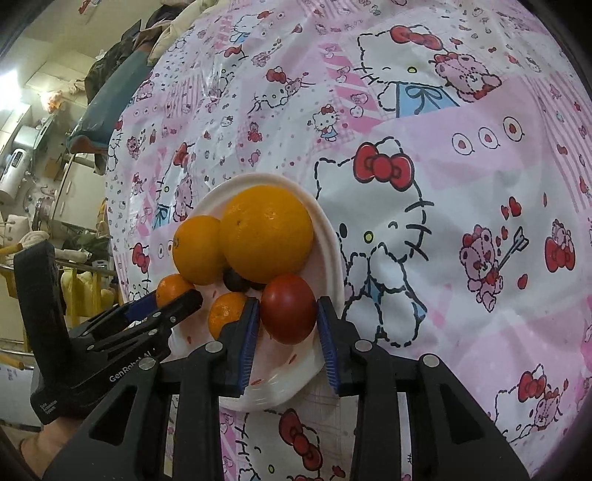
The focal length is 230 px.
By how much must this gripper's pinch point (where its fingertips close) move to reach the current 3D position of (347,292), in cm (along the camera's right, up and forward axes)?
(3.8, 0.7, 1.1)

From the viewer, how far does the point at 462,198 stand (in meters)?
0.10

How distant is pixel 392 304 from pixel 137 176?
0.45 metres

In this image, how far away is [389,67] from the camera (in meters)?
0.14

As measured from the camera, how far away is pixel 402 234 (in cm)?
11.9

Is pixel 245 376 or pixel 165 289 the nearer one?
pixel 245 376

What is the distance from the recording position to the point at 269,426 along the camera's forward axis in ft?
0.49

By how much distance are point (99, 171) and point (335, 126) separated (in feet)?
2.90

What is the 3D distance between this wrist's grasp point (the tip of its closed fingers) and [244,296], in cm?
5.3

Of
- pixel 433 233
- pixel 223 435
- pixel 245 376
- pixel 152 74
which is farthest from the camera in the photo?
pixel 152 74

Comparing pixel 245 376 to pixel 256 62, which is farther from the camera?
pixel 256 62

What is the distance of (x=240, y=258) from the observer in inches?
5.36

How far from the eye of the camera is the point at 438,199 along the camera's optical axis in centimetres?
10.8

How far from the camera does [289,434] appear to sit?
13.9 centimetres

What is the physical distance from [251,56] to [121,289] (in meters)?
0.50

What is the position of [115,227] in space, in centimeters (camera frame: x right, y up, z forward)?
(-36.2, 4.0, 38.2)

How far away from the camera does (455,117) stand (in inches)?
4.12

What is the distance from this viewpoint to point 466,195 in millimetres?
99

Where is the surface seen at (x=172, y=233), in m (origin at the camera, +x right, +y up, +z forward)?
(-0.142, 0.016, 0.258)

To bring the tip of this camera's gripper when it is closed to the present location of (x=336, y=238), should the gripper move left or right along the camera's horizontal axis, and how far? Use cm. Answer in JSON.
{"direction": "right", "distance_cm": 2.8}

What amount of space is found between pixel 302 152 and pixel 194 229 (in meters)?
0.11

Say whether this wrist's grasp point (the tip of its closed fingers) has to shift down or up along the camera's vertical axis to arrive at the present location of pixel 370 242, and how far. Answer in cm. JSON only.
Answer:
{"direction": "up", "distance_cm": 3.9}

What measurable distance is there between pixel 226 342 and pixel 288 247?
0.223 feet

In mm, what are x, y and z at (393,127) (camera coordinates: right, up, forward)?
(74, 82, 130)

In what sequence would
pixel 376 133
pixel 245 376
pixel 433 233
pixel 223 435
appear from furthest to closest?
pixel 223 435, pixel 376 133, pixel 433 233, pixel 245 376

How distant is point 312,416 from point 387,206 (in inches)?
5.95

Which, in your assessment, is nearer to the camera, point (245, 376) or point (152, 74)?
point (245, 376)
